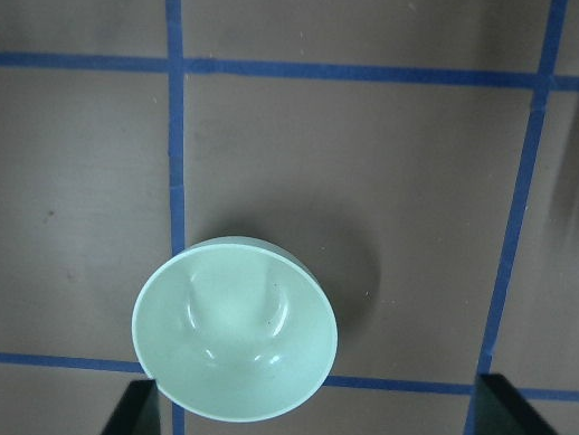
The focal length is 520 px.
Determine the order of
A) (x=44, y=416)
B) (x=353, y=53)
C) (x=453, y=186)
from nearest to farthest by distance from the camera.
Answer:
(x=353, y=53), (x=453, y=186), (x=44, y=416)

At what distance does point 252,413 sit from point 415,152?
0.213 metres

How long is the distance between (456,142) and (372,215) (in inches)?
2.92

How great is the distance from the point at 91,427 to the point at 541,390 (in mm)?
369

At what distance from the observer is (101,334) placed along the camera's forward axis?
0.411 m

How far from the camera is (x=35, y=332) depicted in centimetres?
41.2

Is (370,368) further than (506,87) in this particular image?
Yes

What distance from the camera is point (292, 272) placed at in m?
0.366

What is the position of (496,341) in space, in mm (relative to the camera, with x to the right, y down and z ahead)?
(157, 94, 401)

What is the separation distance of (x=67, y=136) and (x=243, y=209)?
0.132 m

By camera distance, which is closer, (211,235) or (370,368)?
(211,235)

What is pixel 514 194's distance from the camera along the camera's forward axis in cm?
36.0

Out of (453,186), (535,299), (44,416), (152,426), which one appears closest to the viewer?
(152,426)

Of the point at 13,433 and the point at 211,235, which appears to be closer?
the point at 211,235

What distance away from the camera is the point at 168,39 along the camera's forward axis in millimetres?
331

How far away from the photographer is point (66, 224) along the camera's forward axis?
37.8 cm

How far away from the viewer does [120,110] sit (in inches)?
13.68

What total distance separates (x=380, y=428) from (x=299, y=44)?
310mm

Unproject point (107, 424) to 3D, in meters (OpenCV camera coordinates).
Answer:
(-0.042, 0.048, 0.121)

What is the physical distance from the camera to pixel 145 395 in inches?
5.30

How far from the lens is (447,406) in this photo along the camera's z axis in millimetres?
423

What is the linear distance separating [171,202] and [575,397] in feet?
1.137

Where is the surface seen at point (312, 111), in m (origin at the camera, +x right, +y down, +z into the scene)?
(0.015, -0.071, 0.344)
